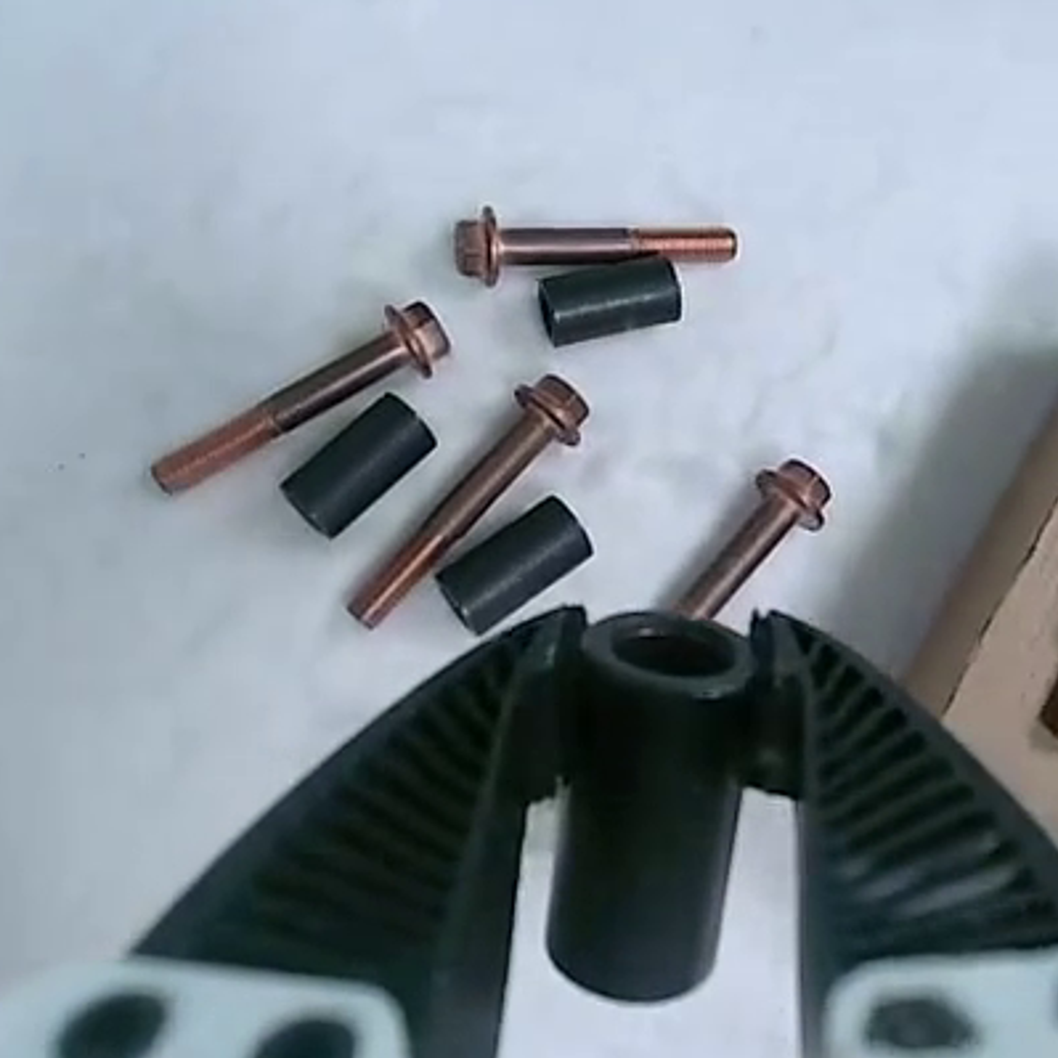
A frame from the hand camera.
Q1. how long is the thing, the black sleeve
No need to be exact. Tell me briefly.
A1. Probably 4 cm.

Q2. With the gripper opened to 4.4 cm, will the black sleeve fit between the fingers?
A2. Yes

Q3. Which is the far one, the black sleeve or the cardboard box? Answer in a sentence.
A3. I'd go with the cardboard box.

